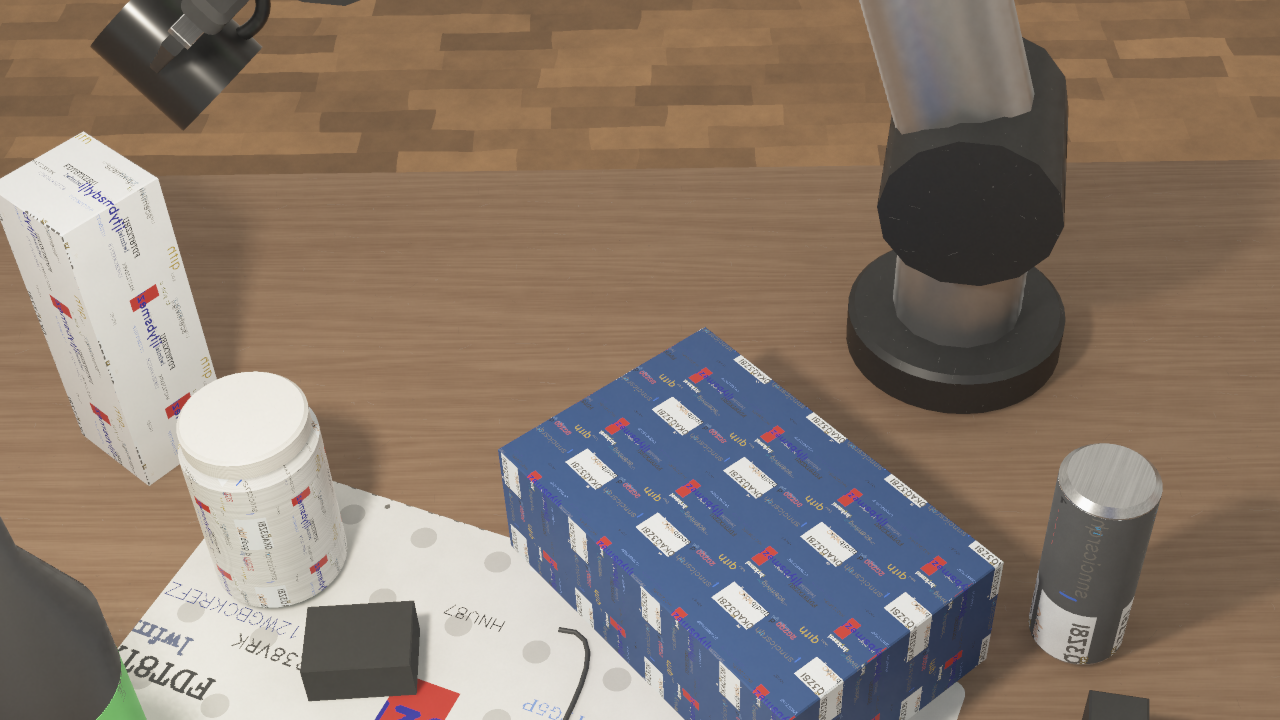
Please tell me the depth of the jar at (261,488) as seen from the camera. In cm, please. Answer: 93.1 centimeters
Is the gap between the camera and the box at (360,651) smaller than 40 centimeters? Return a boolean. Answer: false
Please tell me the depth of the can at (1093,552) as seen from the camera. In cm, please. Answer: 88.8 centimeters
